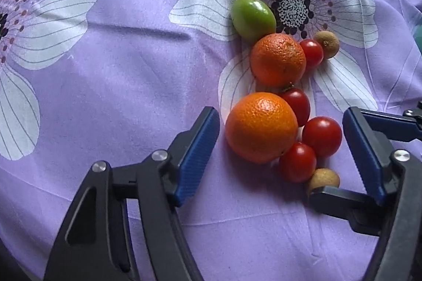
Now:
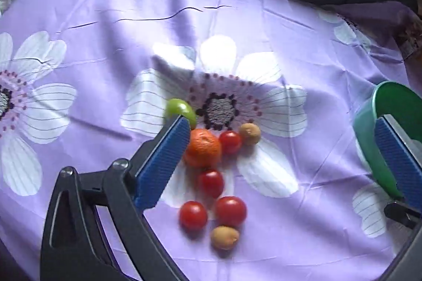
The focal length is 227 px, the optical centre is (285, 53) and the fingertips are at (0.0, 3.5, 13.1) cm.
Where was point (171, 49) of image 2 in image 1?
out of view
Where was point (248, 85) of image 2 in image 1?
out of view
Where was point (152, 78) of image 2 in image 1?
out of view
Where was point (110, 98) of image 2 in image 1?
out of view
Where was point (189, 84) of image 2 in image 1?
out of view
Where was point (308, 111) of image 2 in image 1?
[378, 23]
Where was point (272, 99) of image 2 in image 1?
[345, 4]
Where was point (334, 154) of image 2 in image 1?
[406, 71]
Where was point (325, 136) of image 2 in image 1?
[397, 51]
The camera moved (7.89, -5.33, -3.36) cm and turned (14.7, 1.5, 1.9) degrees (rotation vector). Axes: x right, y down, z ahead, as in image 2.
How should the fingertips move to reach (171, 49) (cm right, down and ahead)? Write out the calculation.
Same point in image 1: out of view, so can't triangulate
Depth by eye ≈ 27.2 cm
Right of the camera ≈ -15.0 cm
Down from the camera ≈ -0.5 cm
Offset = (right, down, depth) − fingertips = (-15.0, -0.5, 27.2) − (0.0, 3.5, 13.1) = (-15.0, -4.0, 14.1) cm
Between the fingers? no
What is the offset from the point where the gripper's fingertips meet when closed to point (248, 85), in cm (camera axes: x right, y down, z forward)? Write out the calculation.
Same point in image 1: out of view, so can't triangulate
Depth by eye ≈ 28.5 cm
Right of the camera = (x − centre x) × depth / focal length = (248 − 285) × 28.5 / 227 = -4.6 cm
Down from the camera = (y − centre y) × depth / focal length = (85 − 53) × 28.5 / 227 = 4.0 cm
Offset = (right, down, depth) − fingertips = (-4.6, 4.0, 28.5) − (0.0, 3.5, 13.1) = (-4.6, 0.5, 15.4) cm
Between the fingers? no
